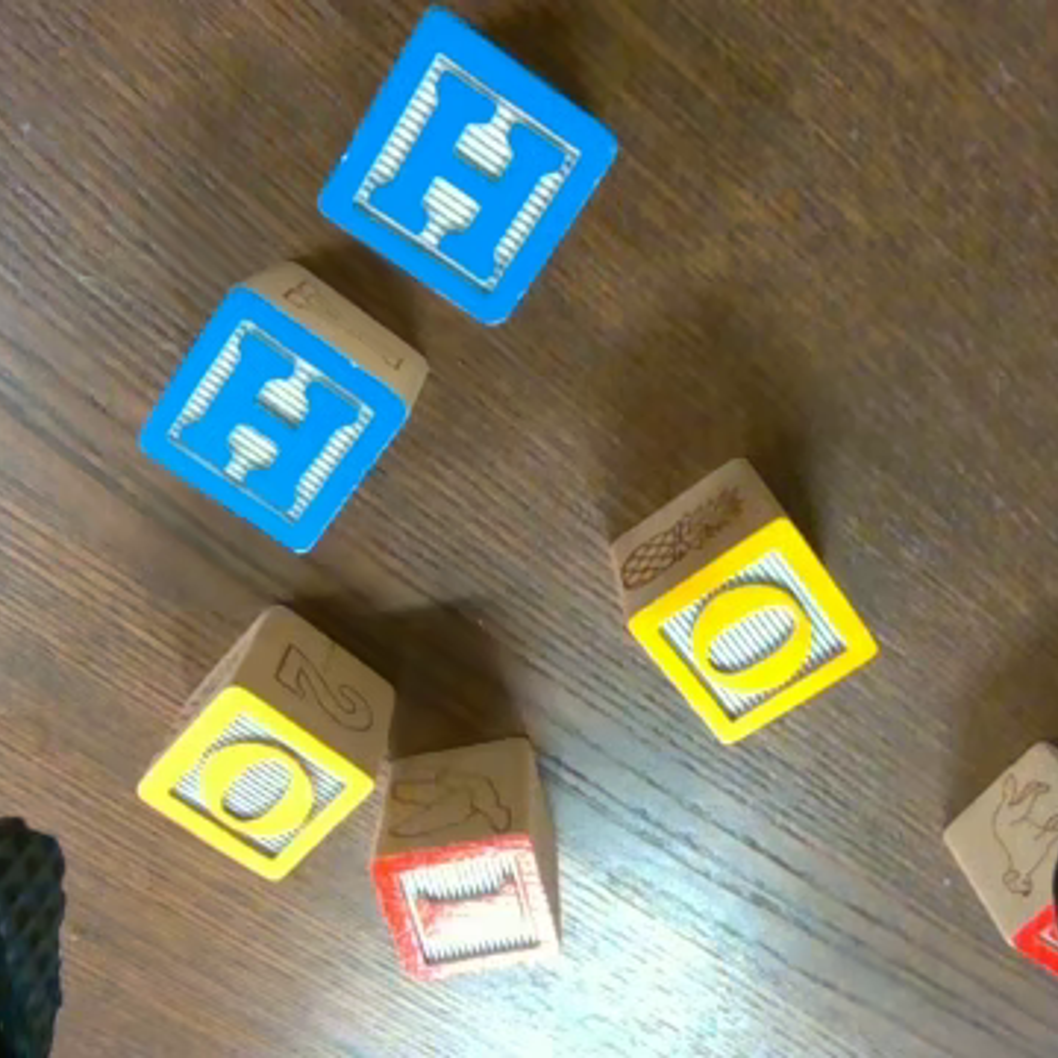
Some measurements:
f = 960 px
Horizontal move in the image needed to bring the block @ column 480, row 157 to the cube @ column 265, row 774: left.
For the block @ column 480, row 157 versus the cube @ column 265, row 774 in the camera frame, the vertical direction is up.
